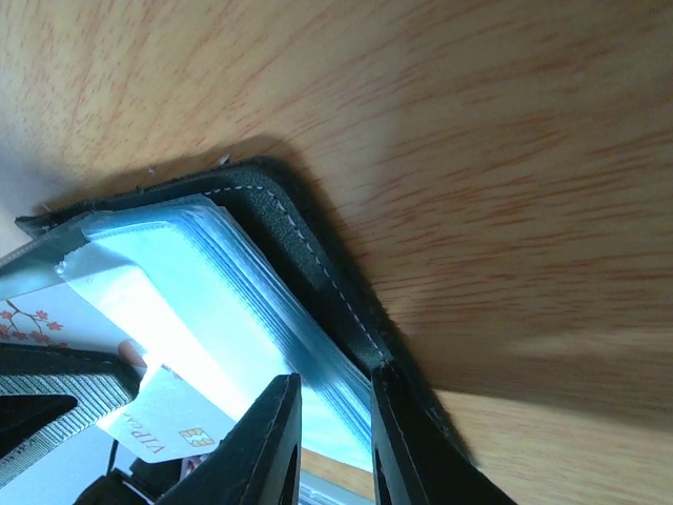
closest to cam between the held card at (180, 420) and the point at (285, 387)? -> point at (285, 387)
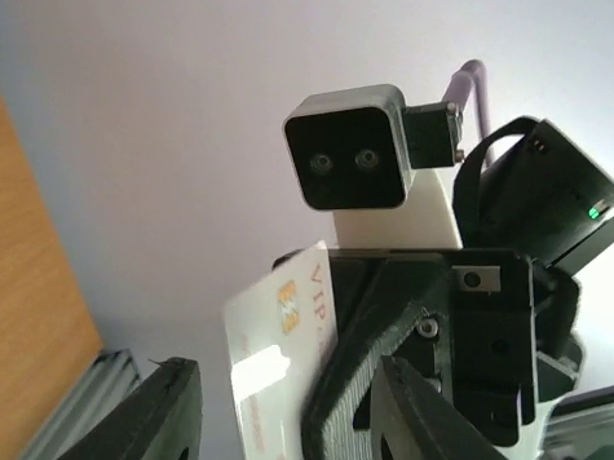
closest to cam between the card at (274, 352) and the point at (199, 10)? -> card at (274, 352)
